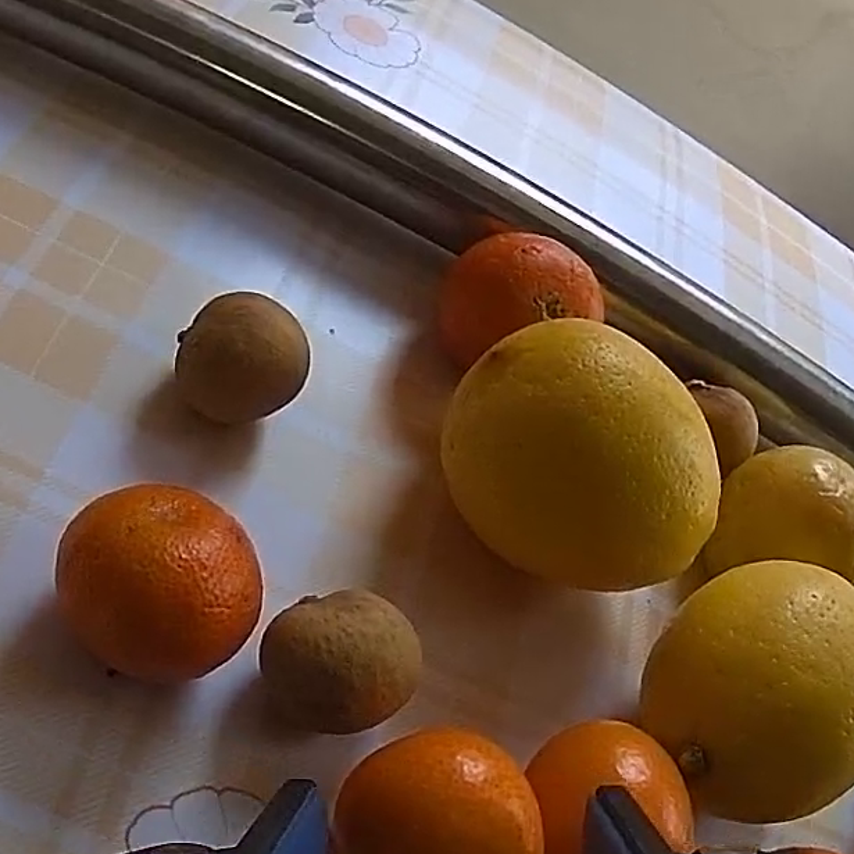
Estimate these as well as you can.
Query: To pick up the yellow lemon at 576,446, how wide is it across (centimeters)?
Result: 6.1 cm.
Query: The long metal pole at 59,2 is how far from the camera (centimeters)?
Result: 22.1 cm.
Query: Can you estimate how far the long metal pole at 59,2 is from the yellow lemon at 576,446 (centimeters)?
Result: 17.2 cm.
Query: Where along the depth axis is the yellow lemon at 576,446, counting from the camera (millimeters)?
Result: 200 mm.
